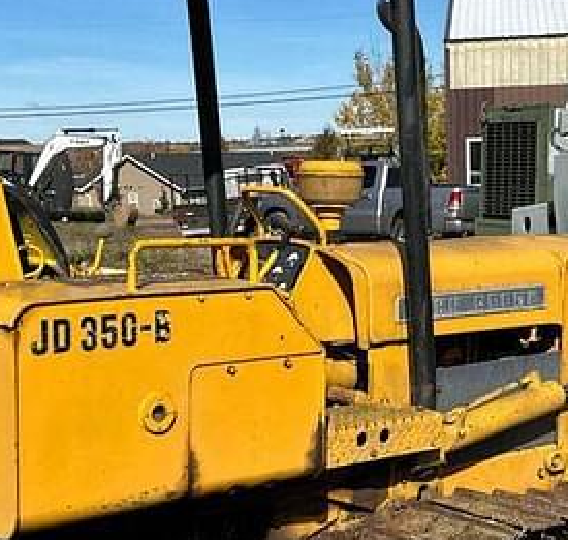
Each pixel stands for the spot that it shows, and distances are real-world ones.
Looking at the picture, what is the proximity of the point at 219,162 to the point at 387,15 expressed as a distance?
1.31 m

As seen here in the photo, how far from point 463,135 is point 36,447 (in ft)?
108

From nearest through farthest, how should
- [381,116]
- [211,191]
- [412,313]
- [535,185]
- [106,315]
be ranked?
[106,315], [412,313], [211,191], [535,185], [381,116]

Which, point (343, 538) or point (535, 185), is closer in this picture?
point (343, 538)

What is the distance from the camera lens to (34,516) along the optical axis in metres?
3.52

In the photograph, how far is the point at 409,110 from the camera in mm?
4276

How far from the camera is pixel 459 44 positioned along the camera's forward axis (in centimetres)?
3603

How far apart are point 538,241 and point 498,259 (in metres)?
0.48

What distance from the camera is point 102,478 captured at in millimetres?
3616

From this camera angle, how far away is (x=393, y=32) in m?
4.24

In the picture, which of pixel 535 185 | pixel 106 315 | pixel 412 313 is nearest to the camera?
pixel 106 315

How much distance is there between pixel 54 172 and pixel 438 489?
21.8m

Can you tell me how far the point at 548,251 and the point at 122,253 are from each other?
1754 centimetres

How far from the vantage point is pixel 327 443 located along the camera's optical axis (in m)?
4.18

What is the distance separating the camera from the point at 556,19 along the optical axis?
1409 inches

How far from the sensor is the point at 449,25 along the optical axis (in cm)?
3727

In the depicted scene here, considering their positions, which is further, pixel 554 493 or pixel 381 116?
pixel 381 116

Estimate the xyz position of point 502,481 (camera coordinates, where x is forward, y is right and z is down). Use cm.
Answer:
(515, 84, 81)

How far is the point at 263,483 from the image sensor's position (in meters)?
4.00

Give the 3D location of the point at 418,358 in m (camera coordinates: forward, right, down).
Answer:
(4.47, 0.44, 0.29)

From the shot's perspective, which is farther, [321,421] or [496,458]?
[496,458]

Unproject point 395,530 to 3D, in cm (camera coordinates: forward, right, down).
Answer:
(446, 37, 86)

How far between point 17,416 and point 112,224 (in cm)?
3709
